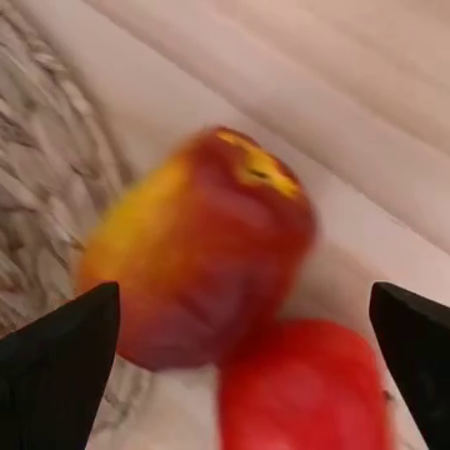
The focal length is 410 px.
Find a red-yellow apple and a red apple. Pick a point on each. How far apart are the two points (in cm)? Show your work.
Red-yellow apple: at (190, 250), depth ≈ 12.3 cm
Red apple: at (308, 390), depth ≈ 13.7 cm
Offset across the image ≈ 6.2 cm
Depth offset = 13.7 - 12.3 = 1.4 cm
Distance = sqrt(offset across the image^2 + depth offset^2) = sqrt(6.2^2 + 1.4^2) = 6.4 cm
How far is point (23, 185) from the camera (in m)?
0.196
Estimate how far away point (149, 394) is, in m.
0.240
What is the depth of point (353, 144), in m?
0.153
